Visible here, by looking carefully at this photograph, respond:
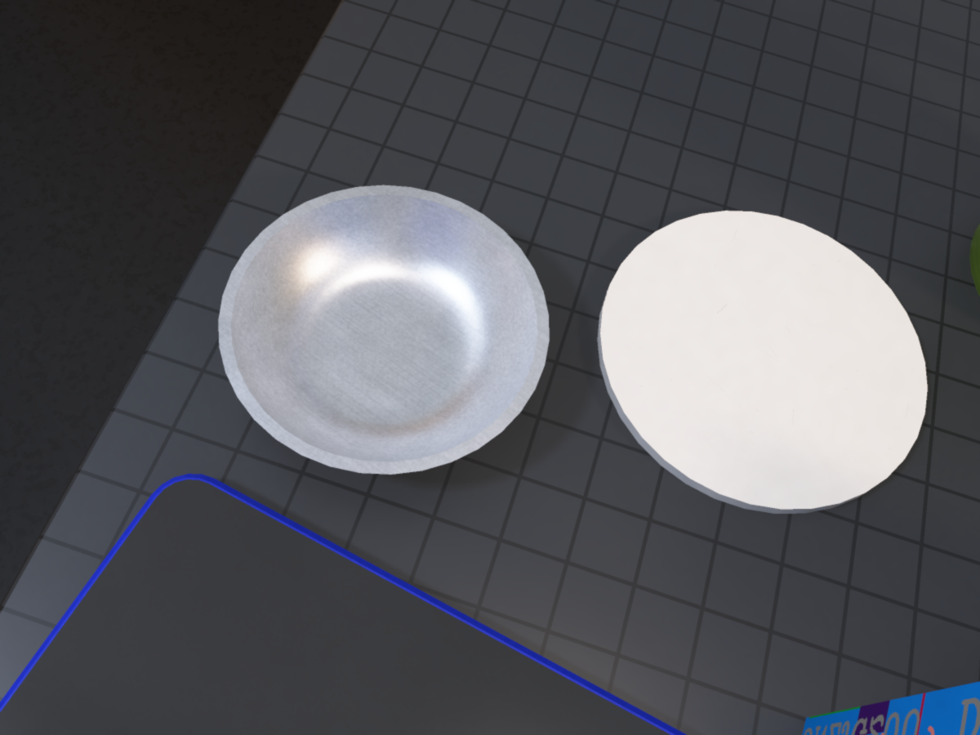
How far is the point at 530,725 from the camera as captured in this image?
194 millimetres

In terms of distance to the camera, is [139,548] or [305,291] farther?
[305,291]

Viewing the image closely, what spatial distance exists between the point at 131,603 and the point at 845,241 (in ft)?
0.724

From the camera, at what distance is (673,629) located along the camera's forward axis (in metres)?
0.215

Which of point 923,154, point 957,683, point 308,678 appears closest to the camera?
point 308,678

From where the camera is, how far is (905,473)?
23.9 cm

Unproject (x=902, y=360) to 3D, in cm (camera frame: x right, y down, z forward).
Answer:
(11.5, -0.2, 25.0)

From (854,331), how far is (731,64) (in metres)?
0.104

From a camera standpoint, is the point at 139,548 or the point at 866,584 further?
the point at 866,584

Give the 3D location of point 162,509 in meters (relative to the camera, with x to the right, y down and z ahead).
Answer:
(-0.076, 0.033, 0.207)

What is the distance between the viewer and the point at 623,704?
0.199m

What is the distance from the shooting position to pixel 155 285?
3.002 ft

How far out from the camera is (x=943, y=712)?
15.3cm

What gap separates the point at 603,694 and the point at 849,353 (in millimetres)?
118

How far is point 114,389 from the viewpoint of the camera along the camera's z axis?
86.1cm

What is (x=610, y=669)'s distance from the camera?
8.24 inches
